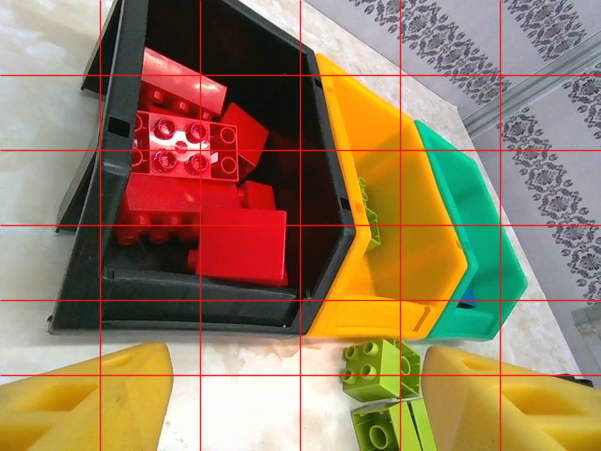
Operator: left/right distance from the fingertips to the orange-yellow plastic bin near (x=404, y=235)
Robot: 8.6cm right.
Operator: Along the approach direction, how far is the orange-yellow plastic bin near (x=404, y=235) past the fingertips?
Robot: 19.6cm.
